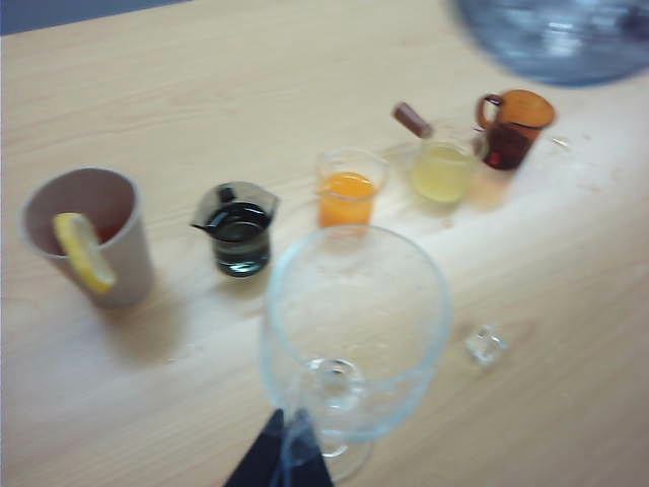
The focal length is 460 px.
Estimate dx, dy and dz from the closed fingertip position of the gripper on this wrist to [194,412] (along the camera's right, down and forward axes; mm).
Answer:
(-88, 80, 230)

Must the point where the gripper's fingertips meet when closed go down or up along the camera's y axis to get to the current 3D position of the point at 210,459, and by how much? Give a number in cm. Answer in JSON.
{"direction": "down", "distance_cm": 10.5}

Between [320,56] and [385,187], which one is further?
[320,56]

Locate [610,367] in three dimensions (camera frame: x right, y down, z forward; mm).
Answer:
(222, 98, 369)

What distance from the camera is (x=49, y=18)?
0.559 m

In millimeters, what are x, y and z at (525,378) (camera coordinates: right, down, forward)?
(149, 104, 359)

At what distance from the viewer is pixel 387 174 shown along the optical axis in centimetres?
46.9

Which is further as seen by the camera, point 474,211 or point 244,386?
point 474,211

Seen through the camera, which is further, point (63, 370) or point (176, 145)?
point (176, 145)

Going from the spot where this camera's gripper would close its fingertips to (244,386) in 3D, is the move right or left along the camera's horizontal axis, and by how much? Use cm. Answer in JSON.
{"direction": "left", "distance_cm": 5.5}

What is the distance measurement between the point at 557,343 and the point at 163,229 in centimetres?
34.8

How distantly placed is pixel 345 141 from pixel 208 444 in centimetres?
32.0

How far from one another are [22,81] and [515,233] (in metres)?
0.544

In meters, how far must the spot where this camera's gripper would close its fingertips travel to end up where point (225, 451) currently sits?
0.248

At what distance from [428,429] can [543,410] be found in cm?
9.0

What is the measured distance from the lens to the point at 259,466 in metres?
0.080

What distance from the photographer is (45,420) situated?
313 millimetres

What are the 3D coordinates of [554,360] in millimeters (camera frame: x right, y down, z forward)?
(176, 92, 369)

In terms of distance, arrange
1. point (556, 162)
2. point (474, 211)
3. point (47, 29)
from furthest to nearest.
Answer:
point (47, 29) → point (556, 162) → point (474, 211)

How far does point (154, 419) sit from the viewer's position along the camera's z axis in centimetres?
32.0

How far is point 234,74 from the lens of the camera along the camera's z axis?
1.773 ft

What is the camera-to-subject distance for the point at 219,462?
1.012ft

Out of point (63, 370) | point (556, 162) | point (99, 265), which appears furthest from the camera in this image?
point (556, 162)

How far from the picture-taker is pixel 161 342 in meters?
0.351

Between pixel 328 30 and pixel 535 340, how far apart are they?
0.458m

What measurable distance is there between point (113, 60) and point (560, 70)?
550 millimetres

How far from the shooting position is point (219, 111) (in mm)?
503
